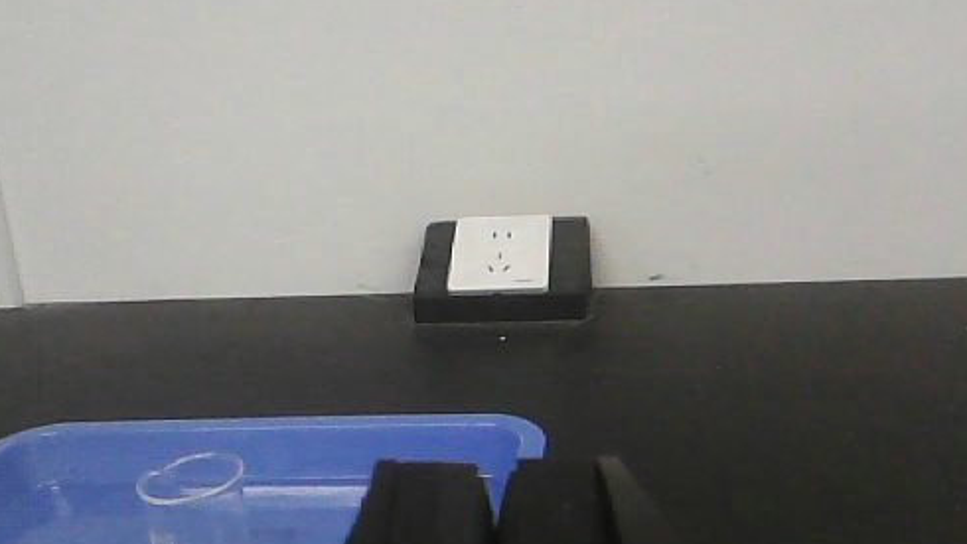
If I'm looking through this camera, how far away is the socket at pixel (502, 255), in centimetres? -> 83.4 cm
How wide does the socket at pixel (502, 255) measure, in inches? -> 3.3 in
